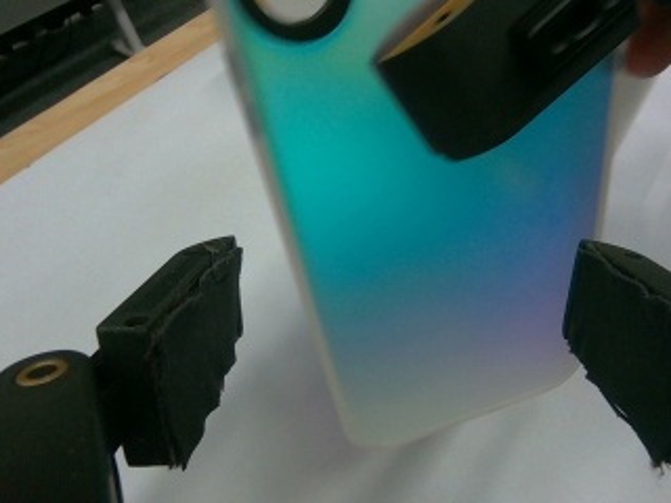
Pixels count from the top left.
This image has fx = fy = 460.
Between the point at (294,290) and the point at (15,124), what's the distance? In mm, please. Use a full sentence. The 3D distance between the point at (294,290) and the point at (15,124) comes to 1713 mm.
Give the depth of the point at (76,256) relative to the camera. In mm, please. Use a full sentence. From the lens, the point at (76,256) is about 295 mm away.
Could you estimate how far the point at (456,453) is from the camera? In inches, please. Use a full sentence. Seen from the camera, the point at (456,453) lies at a depth of 7.6 in.
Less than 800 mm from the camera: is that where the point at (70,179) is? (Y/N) Y
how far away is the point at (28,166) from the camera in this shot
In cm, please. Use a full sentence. In camera coordinates, the point at (28,166) has a depth of 35.9 cm.
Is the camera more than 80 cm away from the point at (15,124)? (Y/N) Y
